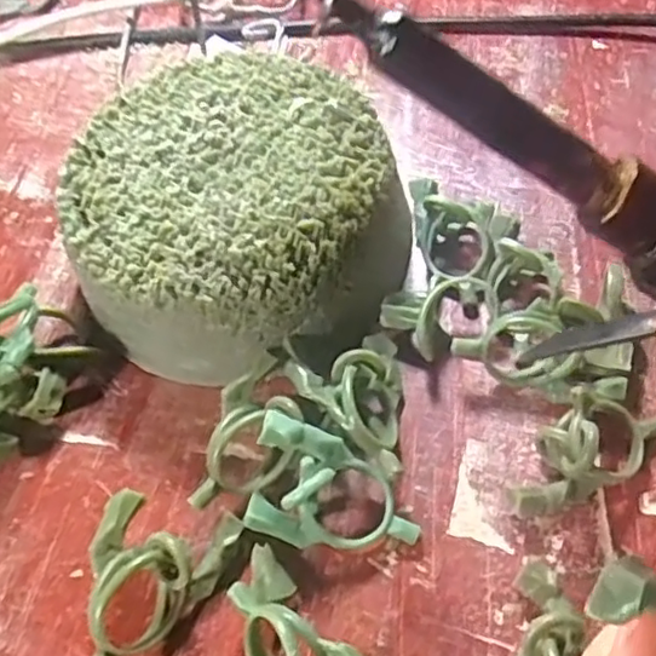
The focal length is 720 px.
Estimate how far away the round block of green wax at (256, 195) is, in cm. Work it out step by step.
Opposite edges: (58, 219), (413, 222)
Actual span ≈ 11.5 cm
Apparent span = sqrt((413 - 58)^2 + (222 - 219)^2) = 355 px
Distance from the camera = focal length * actual span / apparent span = 720 * 11.5 / 355 = 23.3 cm
